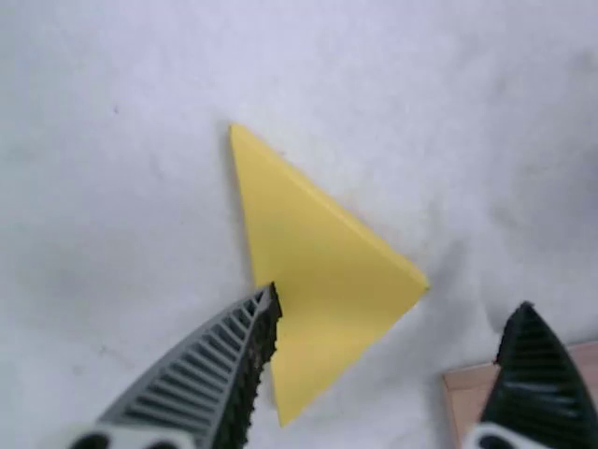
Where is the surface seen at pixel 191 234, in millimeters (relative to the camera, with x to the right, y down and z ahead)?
(-29, 4, 125)

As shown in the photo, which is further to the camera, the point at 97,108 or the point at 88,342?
the point at 88,342

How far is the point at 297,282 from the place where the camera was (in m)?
0.127

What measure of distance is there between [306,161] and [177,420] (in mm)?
68

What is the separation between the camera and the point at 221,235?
125 millimetres

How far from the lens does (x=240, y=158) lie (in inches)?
4.40

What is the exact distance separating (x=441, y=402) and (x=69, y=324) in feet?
0.420

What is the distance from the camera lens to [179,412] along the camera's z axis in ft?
0.277

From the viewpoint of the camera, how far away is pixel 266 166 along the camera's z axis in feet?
0.369

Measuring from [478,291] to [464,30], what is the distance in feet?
0.242

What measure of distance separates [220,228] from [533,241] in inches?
3.54

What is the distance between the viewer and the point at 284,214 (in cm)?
11.9

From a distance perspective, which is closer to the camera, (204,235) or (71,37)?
(71,37)

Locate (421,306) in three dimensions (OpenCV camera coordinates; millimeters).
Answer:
(41, 27, 132)

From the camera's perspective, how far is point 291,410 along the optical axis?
146 millimetres

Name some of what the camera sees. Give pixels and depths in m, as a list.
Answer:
- yellow triangle (319, 281): 0.126 m

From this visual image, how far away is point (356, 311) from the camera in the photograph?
0.127m

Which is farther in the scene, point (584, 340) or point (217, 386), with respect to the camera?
point (584, 340)
